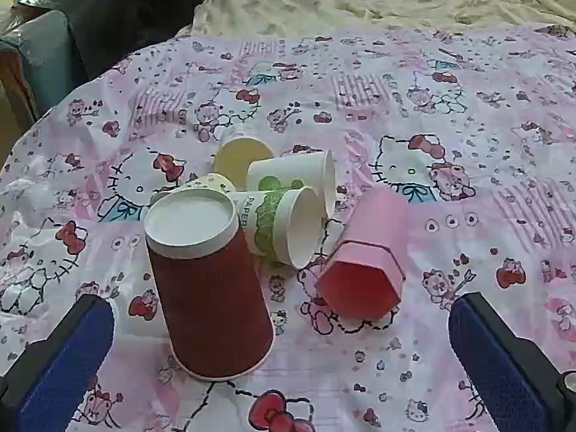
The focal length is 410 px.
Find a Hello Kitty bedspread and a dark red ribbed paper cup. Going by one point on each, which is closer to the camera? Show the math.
Hello Kitty bedspread: pixel (561, 193), depth ~ 37.6 cm
Dark red ribbed paper cup: pixel (221, 331), depth ~ 25.8 cm
Compare the depths: 25.8 < 37.6
Closer to the camera: dark red ribbed paper cup
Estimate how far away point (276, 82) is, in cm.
68.5
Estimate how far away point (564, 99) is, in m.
0.550
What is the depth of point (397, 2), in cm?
112.4
